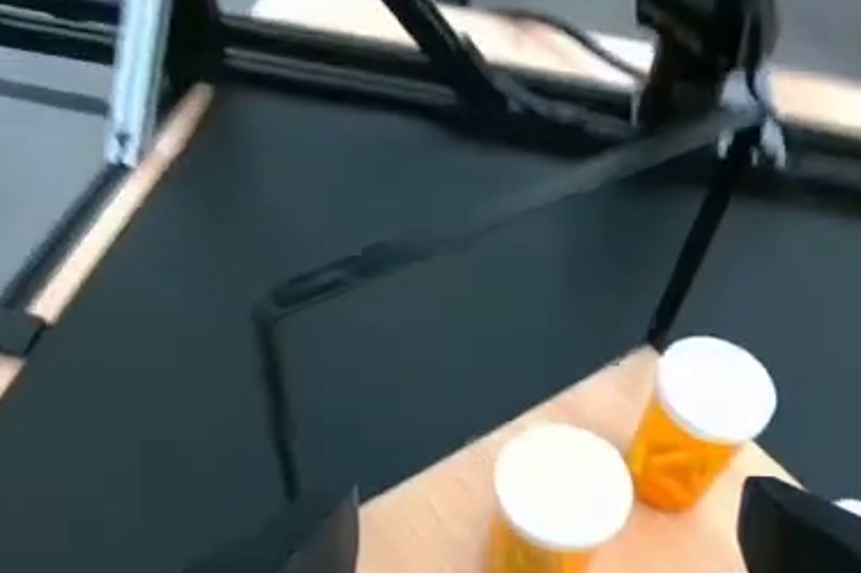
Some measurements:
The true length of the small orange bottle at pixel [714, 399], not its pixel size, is 8 cm.
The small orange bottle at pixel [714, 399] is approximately 4 cm in width.
